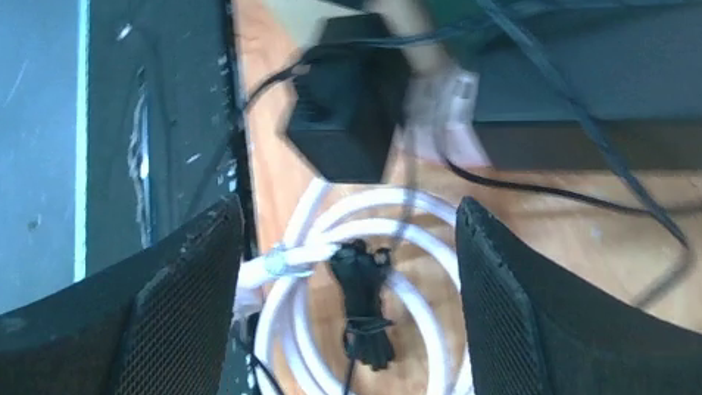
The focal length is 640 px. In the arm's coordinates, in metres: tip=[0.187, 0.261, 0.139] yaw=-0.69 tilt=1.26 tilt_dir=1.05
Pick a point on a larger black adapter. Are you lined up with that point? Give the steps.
Larger black adapter: pixel (651, 49)
Where the gripper would land if lowered vertically: (510, 271)
Error right in the image ≈ 0.067 m
Error up in the image ≈ 0.044 m
Image right, in the arm's axes = (cos(yaw), sin(yaw)) = (cos(-0.69), sin(-0.69)) = (0.771, -0.637)
Image up, in the arm's axes = (-sin(yaw), cos(yaw)) = (0.637, 0.771)
Move = error right × image right + error up × image up = 0.067 × (0.771, -0.637) + 0.044 × (0.637, 0.771) = (0.080, -0.009) m
Target = tip + move = (0.187, 0.261) + (0.080, -0.009) = (0.267, 0.252) m
Length of the move = √(0.080² + (-0.009)²) = 0.081 m
Lined up (within 0.02 m)? 0.081 ≥ 0.02, so no
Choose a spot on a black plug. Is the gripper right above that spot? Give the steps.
Black plug: pixel (359, 268)
Where the gripper would land if lowered vertically: (510, 271)
Error right in the image ≈ -0.046 m
Error up in the image ≈ -0.001 m
Image right, in the arm's axes = (cos(yaw), sin(yaw)) = (cos(-0.69), sin(-0.69)) = (0.771, -0.637)
Image up, in the arm's axes = (-sin(yaw), cos(yaw)) = (0.637, 0.771)
Move = error right × image right + error up × image up = -0.046 × (0.771, -0.637) + (-0.001) × (0.637, 0.771) = (-0.036, 0.029) m
Target = tip + move = (0.187, 0.261) + (-0.036, 0.029) = (0.151, 0.290) m
Length of the move = √((-0.036)² + 0.029²) = 0.046 m
Lined up (within 0.02 m)? 0.046 ≥ 0.02, so no
